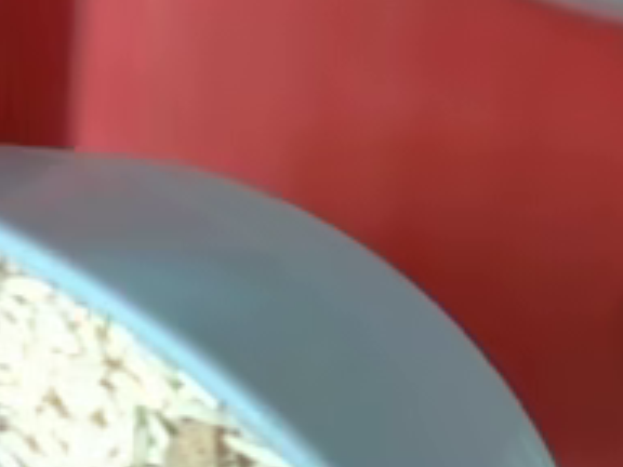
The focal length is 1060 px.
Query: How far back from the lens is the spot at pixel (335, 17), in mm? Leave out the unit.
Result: 186
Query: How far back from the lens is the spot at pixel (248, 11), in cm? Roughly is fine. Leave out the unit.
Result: 19
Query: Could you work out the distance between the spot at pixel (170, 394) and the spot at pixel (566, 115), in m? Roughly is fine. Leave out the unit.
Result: 0.10
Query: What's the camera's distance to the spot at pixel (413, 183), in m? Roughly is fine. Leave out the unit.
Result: 0.19
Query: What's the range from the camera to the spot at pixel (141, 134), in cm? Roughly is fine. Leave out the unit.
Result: 19
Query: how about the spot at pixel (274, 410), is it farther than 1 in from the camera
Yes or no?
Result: Yes
